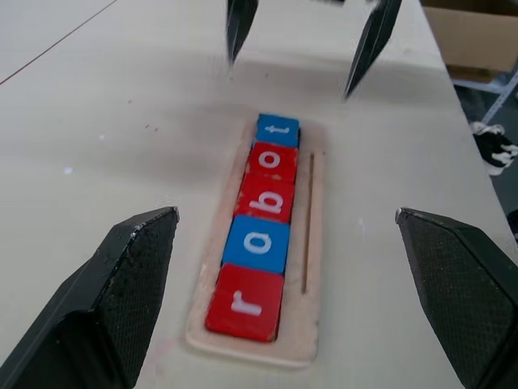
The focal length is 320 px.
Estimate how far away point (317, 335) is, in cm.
14.5
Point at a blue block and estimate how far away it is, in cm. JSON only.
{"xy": [257, 241], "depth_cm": 16.8}
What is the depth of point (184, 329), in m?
0.141
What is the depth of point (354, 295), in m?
0.161
